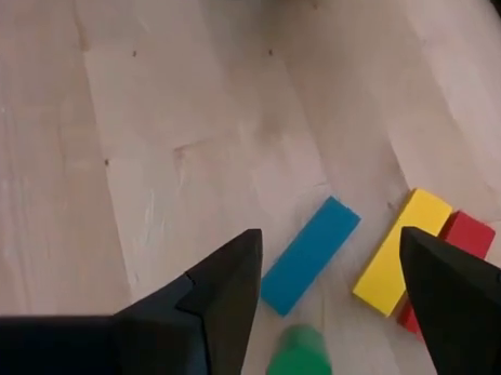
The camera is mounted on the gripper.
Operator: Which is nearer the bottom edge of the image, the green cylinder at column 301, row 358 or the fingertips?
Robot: the green cylinder at column 301, row 358
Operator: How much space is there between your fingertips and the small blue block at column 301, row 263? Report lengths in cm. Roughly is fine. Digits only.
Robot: 10
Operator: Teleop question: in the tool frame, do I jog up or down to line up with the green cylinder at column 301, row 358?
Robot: down
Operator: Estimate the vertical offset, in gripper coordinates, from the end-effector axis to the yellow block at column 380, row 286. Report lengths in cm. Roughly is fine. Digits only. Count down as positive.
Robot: 7
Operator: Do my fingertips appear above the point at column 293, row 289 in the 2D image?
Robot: yes
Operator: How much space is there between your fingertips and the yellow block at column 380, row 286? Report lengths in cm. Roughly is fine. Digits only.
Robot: 10
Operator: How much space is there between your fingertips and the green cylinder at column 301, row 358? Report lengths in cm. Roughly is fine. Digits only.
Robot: 7
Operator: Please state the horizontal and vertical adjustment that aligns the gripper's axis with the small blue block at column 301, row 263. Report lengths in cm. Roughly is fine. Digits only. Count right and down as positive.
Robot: -1, 6
